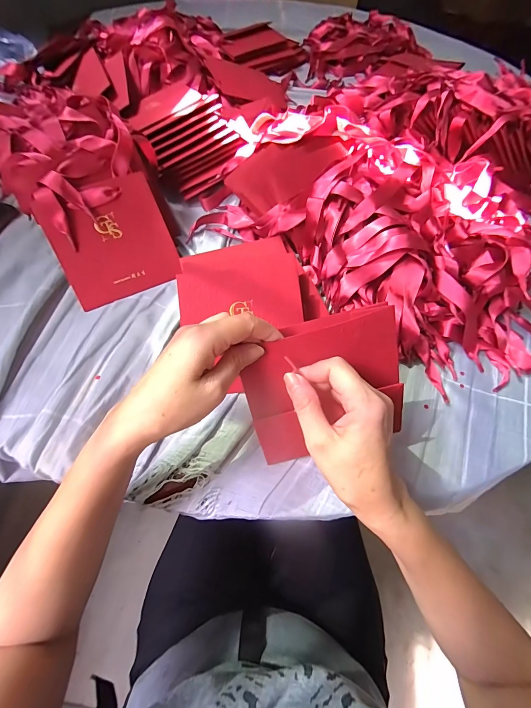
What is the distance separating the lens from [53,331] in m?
0.384

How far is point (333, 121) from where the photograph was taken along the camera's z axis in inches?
17.25

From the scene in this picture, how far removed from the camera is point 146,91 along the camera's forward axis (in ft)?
1.944

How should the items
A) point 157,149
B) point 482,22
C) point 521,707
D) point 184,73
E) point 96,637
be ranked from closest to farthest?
point 521,707
point 157,149
point 184,73
point 96,637
point 482,22

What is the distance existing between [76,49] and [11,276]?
49.9 centimetres

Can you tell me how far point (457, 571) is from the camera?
0.811 feet

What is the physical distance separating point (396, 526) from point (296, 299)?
24.2 centimetres

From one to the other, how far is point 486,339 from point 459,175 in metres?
0.251

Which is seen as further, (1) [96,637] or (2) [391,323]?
(1) [96,637]

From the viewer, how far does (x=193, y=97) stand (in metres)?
0.513

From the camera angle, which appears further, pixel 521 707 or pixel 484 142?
pixel 484 142

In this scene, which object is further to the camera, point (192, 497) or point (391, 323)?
point (192, 497)

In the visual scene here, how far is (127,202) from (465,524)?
4.195 ft

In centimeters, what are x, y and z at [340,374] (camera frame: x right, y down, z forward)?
(5.5, 1.5, 22.8)

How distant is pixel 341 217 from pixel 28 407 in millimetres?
441

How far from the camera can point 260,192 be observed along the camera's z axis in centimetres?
44.2

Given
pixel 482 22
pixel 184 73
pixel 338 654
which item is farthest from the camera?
pixel 482 22

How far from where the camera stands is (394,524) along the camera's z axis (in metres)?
0.222

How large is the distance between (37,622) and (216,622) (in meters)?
0.231

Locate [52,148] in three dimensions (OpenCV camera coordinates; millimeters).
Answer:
(-267, -258, 395)

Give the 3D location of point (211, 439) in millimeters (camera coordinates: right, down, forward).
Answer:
(-58, 91, 334)

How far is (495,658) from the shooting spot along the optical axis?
0.250 meters

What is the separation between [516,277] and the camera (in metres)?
0.384
